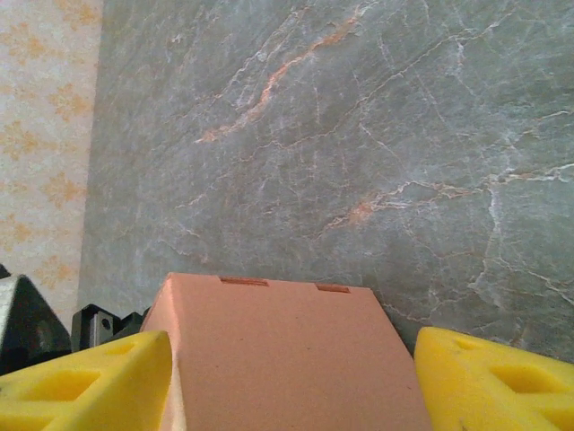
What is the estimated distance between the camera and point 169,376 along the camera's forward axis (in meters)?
0.094

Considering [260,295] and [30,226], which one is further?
[30,226]

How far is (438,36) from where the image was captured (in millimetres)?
152

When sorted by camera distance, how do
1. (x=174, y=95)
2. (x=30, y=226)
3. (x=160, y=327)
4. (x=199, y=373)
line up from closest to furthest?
(x=199, y=373), (x=160, y=327), (x=174, y=95), (x=30, y=226)

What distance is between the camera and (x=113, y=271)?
0.462 m

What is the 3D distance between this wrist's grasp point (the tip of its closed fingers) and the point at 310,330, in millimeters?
32

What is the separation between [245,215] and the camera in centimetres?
25.0

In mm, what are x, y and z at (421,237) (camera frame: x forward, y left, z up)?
(155, -58, -11)

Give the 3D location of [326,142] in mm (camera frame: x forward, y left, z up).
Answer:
(197, -20, 39)

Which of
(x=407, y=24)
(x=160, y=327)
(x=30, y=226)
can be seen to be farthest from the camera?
(x=30, y=226)

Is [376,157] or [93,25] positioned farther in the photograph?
[93,25]

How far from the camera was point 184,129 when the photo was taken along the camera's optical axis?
324 millimetres

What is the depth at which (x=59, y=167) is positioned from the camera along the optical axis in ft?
1.875

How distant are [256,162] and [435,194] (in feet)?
0.422

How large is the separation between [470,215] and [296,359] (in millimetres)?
88

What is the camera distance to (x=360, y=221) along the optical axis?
0.583 feet

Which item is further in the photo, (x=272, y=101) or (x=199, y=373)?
(x=272, y=101)

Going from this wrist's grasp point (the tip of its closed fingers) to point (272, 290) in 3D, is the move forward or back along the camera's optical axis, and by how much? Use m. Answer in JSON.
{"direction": "forward", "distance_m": 0.038}

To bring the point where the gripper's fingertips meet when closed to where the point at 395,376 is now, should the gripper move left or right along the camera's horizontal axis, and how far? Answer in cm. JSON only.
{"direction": "right", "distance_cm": 3.9}

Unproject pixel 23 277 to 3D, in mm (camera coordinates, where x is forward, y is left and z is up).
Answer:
(106, 81, -20)

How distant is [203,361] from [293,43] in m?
0.194

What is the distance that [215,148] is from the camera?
282 millimetres

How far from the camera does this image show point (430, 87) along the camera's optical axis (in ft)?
0.503

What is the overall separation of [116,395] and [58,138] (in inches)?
24.50

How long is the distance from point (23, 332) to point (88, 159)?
1.908 feet

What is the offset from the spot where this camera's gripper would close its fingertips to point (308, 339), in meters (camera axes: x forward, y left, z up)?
(0.027, -0.006, -0.009)

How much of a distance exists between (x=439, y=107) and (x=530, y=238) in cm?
6.4
